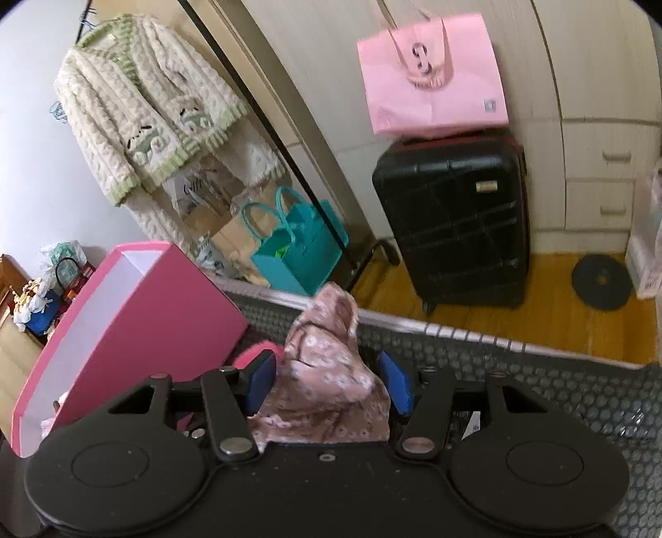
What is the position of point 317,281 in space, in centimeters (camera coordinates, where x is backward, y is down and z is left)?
(-101.1, -2.2, 2.7)

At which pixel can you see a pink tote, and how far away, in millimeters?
(430, 70), 504 millimeters

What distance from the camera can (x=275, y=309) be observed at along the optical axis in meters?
0.285

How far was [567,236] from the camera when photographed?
29.95 inches

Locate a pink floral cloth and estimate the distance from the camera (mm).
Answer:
(331,373), 129 mm

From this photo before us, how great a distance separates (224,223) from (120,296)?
2.875ft

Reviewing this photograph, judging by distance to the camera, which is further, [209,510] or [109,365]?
[109,365]

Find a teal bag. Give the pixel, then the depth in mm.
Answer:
(298, 248), 943 mm

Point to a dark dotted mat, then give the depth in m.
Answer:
(538, 373), 0.134 m

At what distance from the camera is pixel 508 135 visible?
545mm

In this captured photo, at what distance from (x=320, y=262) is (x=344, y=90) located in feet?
1.804

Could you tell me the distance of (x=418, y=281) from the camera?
86.4 cm

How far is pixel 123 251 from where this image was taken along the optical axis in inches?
13.22

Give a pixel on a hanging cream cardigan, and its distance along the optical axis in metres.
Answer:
(141, 108), 0.703 metres

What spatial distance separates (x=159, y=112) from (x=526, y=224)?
1103 mm

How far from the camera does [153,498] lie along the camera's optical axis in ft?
0.118

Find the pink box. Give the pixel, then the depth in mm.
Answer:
[145,315], 200 mm

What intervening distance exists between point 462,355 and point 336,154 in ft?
2.895

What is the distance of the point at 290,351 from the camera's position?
0.147 meters

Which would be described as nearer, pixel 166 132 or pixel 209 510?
pixel 209 510

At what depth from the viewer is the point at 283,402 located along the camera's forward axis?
0.129 metres

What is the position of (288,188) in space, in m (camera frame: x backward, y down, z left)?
(-1.201, -0.401, 0.149)

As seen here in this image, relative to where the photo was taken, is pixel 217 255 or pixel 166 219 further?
pixel 217 255
